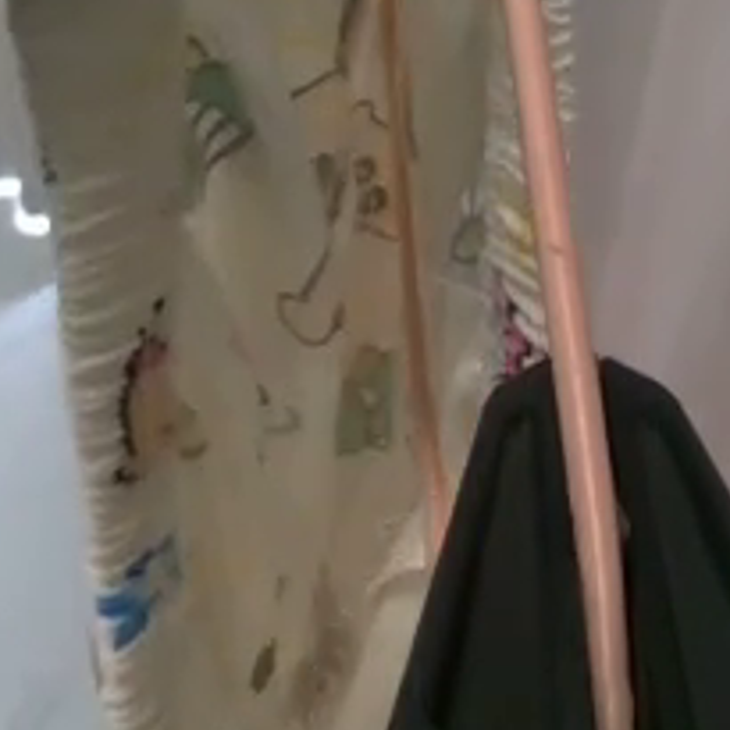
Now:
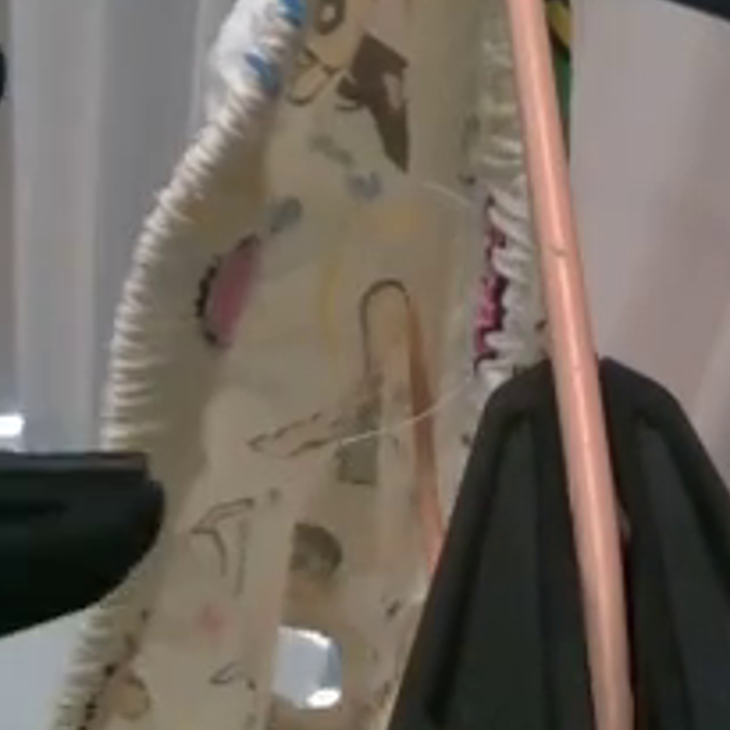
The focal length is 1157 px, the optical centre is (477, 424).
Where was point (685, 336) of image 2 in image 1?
out of view
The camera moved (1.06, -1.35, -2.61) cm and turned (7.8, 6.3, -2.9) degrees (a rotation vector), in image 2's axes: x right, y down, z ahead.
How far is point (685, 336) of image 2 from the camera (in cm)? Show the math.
In image 1: out of view, so can't triangulate
Estimated depth ≈ 113.0 cm
